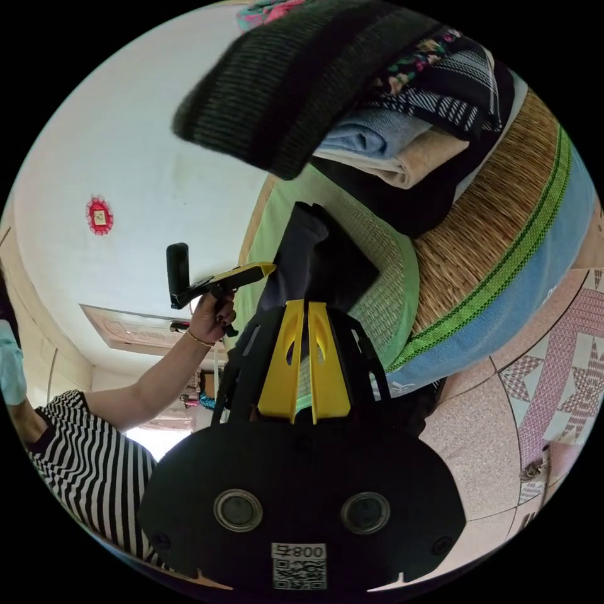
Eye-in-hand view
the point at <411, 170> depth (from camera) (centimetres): 7
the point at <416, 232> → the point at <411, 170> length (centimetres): 5
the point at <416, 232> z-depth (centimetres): 11
